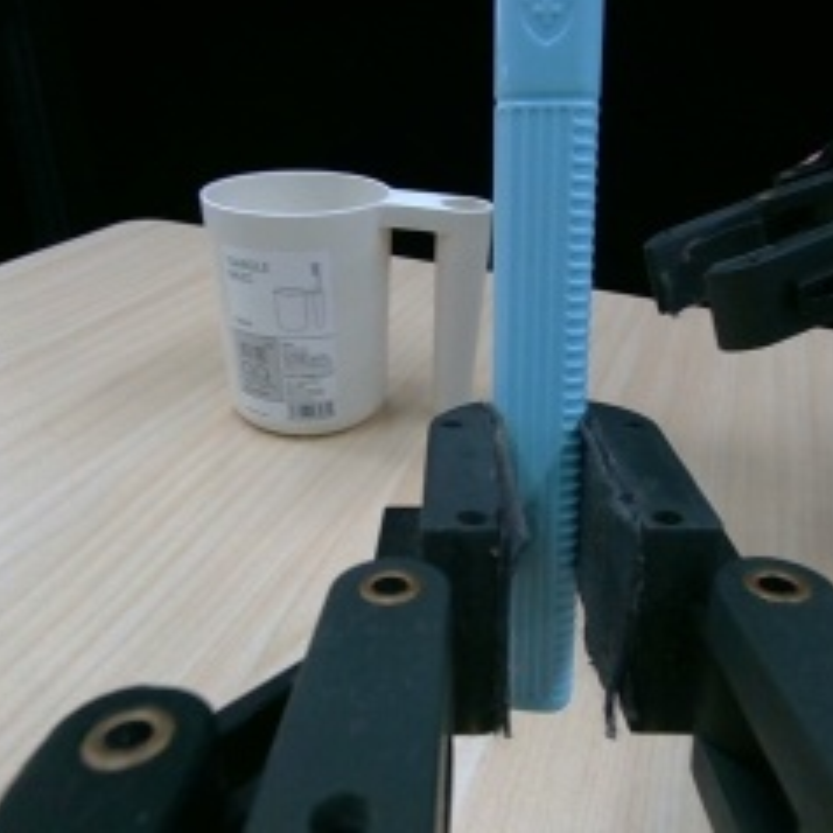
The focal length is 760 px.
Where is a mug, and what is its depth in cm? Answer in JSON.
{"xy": [302, 225], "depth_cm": 28.0}
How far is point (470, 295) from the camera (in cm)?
31.4
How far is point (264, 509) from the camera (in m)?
0.285
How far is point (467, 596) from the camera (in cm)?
7.2
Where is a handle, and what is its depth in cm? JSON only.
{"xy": [453, 215], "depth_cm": 29.4}
